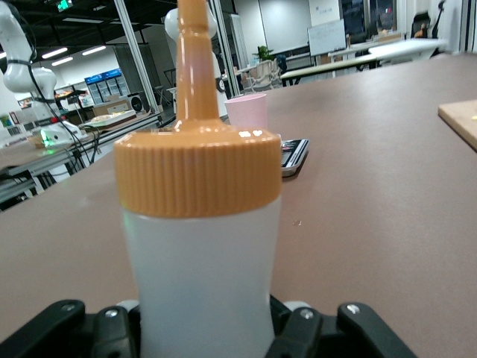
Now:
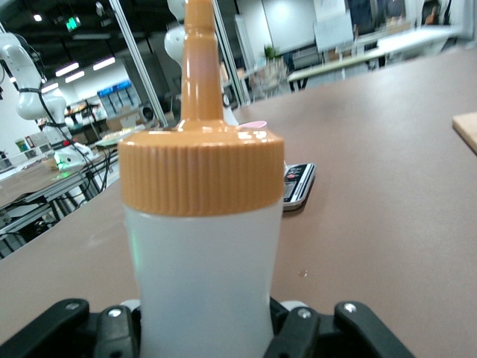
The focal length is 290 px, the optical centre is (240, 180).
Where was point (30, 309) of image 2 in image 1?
[22, 257]
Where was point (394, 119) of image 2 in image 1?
[384, 108]
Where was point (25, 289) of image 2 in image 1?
[15, 242]
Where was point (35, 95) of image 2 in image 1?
[24, 67]
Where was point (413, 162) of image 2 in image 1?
[401, 140]
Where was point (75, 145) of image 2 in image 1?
[64, 122]
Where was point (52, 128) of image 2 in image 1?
[40, 103]
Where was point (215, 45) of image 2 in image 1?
moved
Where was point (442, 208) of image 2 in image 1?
[426, 174]
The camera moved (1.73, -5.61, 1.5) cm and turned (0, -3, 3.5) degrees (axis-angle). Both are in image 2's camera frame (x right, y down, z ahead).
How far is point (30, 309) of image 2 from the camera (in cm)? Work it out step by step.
Match in image 1: (22, 257)
Lens distortion: small
With the camera's turn undone = (22, 257) rotated by (0, 3, -3.5) degrees = (50, 266)
Shift in y = 266 - 309 = -43 px
Pixels from centre = 266 - 180 = 86 px
Depth = (focal length * move down - pixels from centre * move ahead) / shift = (290 * (-5.61) - 86 * 1.5) / (-43) = (-1626.9 - 129) / (-43) = -1755.9 / (-43) = 40.8 cm
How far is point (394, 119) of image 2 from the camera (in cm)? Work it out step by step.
Match in image 1: (384, 108)
Lens distortion: small
With the camera's turn undone = (384, 108) rotated by (0, 3, -3.5) degrees = (399, 97)
Shift in y = 97 - 119 = -22 px
Pixels from centre = 97 - 180 = -83 px
Depth = (focal length * move down - pixels from centre * move ahead) / shift = (290 * (-5.61) - (-83) * 1.5) / (-22) = (-1626.9 - (-124.5)) / (-22) = -1502.4 / (-22) = 68.3 cm
